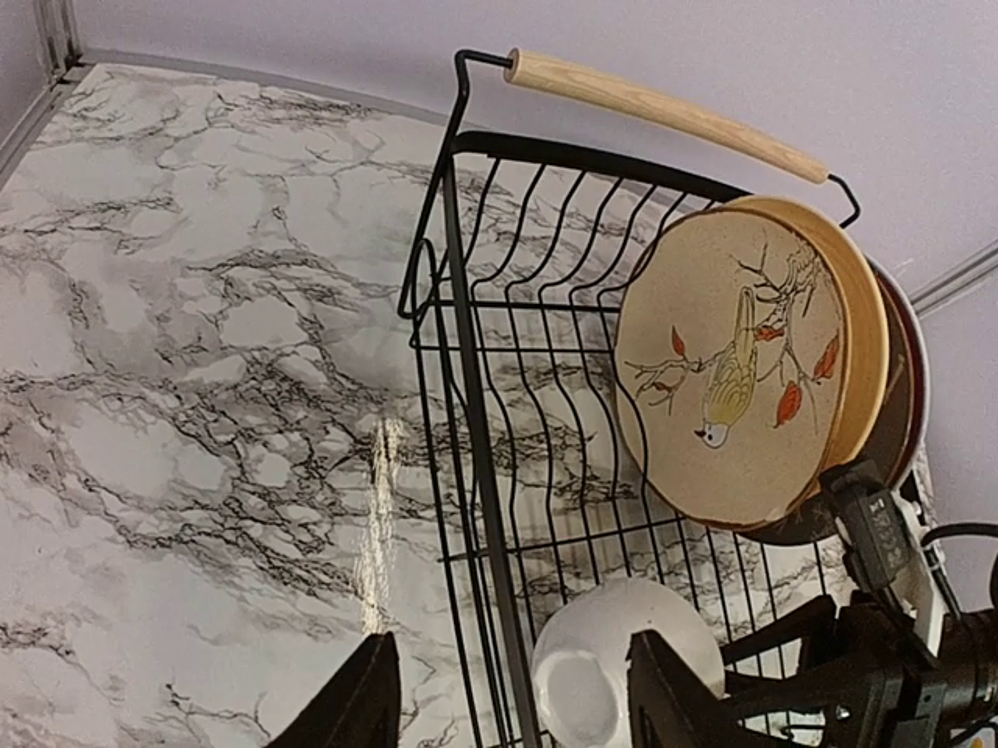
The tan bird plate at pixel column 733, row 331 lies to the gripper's right.
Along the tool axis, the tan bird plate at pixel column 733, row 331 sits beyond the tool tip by 0.219 meters.
